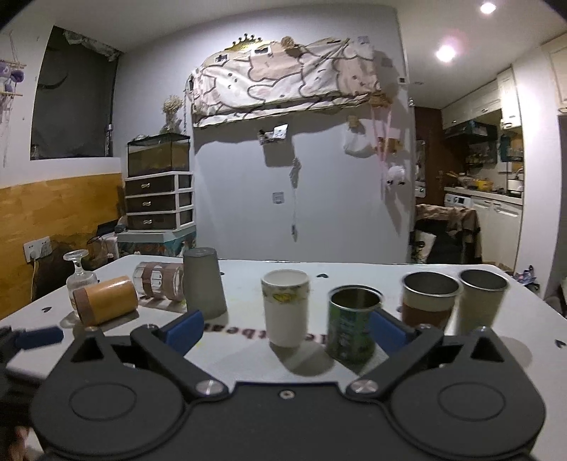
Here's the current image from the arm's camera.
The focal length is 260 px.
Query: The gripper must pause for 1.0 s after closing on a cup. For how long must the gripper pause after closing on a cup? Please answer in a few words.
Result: 1.0 s
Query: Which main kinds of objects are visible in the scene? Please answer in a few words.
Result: Cups, table, gripper, drawer unit, kitchen cabinets
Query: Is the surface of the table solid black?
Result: No, it is not.
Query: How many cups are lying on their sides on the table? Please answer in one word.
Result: Two
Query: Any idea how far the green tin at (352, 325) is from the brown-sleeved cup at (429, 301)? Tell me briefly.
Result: About 9.5 cm, straight-line.
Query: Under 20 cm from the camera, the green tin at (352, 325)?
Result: No.
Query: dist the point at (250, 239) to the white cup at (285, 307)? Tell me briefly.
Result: approx 104.5 cm
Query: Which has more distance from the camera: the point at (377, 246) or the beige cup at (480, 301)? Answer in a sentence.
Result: The farther one is the point at (377, 246).
